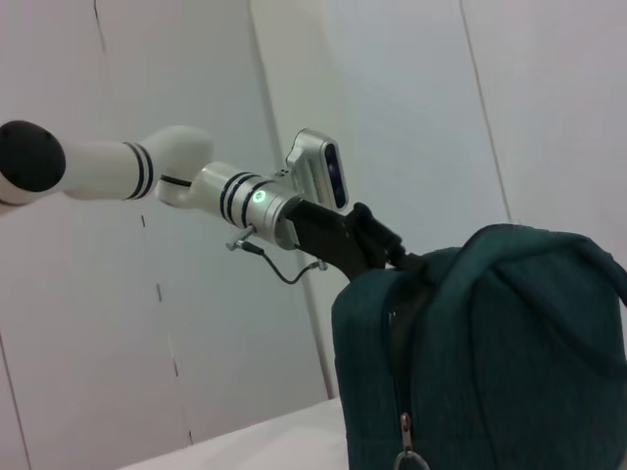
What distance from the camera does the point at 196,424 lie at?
142.7cm

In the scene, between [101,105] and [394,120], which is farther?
[101,105]

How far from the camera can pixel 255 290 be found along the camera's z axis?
143.9 centimetres

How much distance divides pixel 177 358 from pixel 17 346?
35.0 centimetres

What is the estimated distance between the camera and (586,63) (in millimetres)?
594

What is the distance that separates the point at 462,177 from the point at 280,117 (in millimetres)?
588

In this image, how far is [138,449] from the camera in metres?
1.397

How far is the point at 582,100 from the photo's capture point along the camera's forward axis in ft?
1.999

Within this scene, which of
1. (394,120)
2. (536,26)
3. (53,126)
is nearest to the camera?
(536,26)

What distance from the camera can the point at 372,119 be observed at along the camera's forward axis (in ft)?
3.139

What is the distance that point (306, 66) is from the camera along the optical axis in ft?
3.700

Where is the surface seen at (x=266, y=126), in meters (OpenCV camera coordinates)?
(-0.126, -0.261, 1.407)

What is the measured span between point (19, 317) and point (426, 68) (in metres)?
1.059

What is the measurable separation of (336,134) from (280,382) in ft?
2.235

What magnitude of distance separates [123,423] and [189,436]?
153 mm

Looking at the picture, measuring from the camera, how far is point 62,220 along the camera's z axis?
1.359 metres

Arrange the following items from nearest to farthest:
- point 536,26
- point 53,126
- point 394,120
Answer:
point 536,26 → point 394,120 → point 53,126

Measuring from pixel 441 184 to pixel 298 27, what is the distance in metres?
0.480

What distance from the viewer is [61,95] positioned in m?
1.359

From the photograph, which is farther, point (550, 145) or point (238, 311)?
point (238, 311)

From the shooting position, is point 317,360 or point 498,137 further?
point 317,360

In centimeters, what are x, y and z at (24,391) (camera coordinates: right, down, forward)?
(-66.1, 34.6, 134.1)

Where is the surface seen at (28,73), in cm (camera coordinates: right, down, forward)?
(-65.5, -36.7, 134.8)
